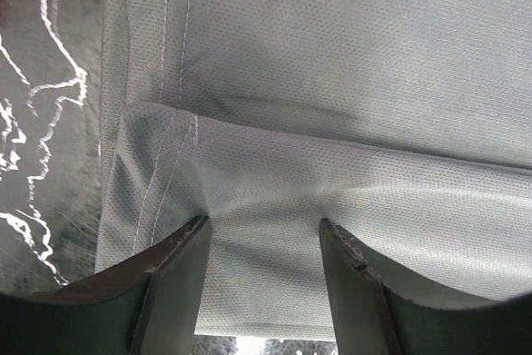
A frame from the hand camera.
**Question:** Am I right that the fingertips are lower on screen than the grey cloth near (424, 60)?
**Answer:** Yes.

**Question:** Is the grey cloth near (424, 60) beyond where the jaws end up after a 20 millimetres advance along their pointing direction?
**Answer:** Yes.

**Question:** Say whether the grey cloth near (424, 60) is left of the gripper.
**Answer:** No.

